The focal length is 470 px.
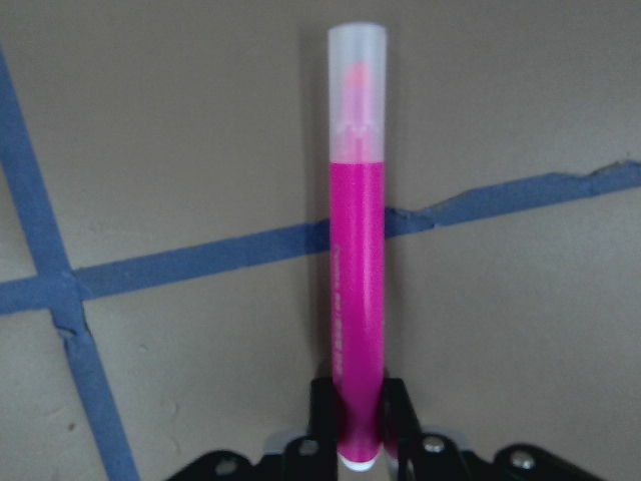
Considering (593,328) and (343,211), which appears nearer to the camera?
(343,211)

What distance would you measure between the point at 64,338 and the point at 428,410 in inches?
4.84

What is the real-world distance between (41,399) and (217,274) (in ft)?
0.236

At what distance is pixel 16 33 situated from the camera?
12.8 centimetres

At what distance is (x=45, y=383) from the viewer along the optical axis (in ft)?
0.493

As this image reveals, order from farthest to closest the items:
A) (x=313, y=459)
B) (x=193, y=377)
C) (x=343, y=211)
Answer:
(x=193, y=377), (x=343, y=211), (x=313, y=459)

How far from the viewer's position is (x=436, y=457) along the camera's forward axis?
0.108 m

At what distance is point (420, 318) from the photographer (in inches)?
6.10

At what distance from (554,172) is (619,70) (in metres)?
0.036

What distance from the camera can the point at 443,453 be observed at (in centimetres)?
11.0

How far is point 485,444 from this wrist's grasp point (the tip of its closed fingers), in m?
0.050

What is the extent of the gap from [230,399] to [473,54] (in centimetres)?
13.3

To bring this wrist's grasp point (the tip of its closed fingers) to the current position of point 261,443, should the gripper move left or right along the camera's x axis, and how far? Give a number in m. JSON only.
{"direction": "left", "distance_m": 0.033}

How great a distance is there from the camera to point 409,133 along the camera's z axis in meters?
0.141

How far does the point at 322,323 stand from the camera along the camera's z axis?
0.500ft

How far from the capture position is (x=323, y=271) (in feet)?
0.488

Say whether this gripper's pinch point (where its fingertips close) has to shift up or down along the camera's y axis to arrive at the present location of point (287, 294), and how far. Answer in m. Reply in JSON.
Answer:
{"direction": "up", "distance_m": 0.040}

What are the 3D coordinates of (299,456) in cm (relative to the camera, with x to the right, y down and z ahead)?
(-0.5, 5.1, 11.0)

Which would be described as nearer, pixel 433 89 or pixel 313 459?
pixel 313 459

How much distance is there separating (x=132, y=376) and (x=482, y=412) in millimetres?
120

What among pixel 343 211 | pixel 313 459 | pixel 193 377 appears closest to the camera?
pixel 313 459

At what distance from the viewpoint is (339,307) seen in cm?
13.7

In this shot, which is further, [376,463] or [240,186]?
[376,463]

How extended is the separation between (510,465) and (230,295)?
90 millimetres

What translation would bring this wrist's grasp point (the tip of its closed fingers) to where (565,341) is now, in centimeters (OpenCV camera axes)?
(7.2, -2.3, 0.1)

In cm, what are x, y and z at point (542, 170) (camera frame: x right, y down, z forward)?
(6.9, -2.2, 14.7)

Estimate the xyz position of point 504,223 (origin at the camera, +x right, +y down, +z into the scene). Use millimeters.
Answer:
(58, -5, 150)
